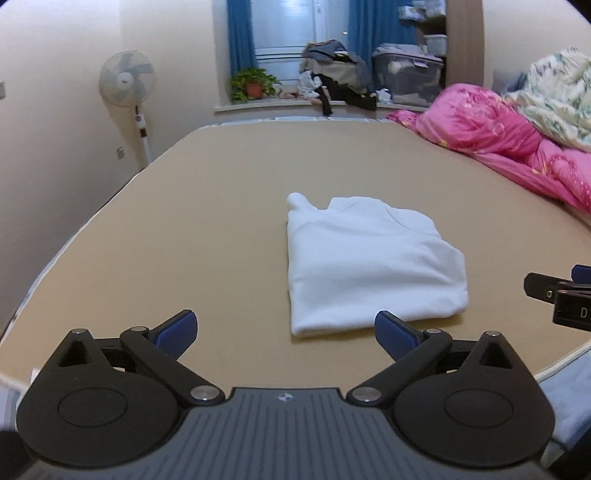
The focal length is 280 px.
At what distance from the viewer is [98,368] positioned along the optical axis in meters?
0.060

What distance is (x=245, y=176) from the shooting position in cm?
73.0

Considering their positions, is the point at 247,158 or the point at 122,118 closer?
the point at 247,158

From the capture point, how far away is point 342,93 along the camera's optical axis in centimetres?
176.9

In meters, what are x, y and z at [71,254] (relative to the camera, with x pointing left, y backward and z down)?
(0.500, -0.476, 0.005)

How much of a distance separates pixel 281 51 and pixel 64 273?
2.471 m

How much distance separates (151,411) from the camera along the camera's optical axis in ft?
0.163

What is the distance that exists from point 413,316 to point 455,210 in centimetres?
39.4

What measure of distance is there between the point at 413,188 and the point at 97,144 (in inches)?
74.86

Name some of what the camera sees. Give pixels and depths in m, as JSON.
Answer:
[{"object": "broad tan bed", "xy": [221, 206], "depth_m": 0.589}]

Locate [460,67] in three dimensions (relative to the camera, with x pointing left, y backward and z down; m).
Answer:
(-1.293, -1.440, -1.416)

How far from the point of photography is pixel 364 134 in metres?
1.103

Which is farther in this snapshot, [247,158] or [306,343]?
[247,158]

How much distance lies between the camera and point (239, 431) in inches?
1.91

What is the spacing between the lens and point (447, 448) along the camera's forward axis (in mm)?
38

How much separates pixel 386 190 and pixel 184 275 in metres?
0.500

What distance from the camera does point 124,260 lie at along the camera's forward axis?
0.449 metres

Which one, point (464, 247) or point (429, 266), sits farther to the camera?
point (464, 247)
